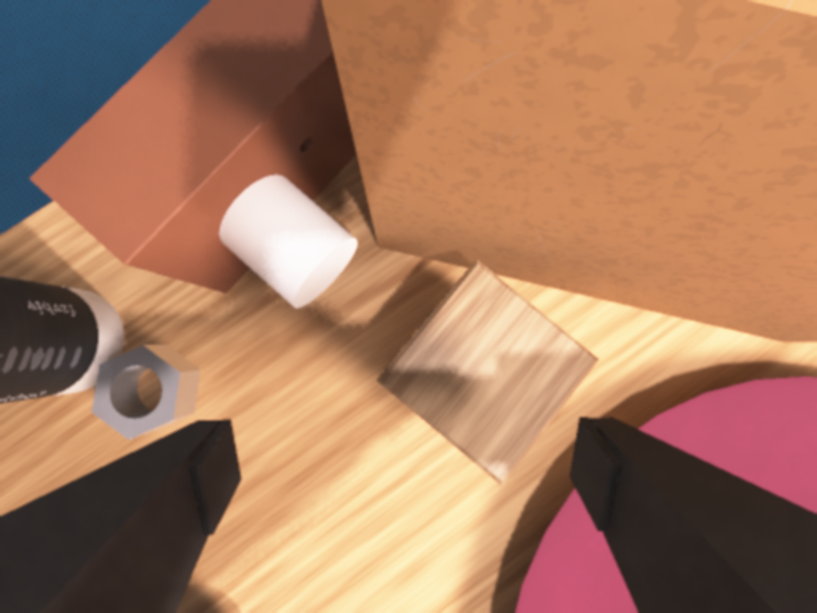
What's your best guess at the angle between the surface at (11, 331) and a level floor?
90 degrees.
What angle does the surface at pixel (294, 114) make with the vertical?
0 degrees.
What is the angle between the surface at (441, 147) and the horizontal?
90 degrees.
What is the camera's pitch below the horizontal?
85 degrees.
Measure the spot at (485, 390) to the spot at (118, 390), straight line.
14.7cm.
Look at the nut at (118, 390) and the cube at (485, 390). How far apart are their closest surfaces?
8.0cm.
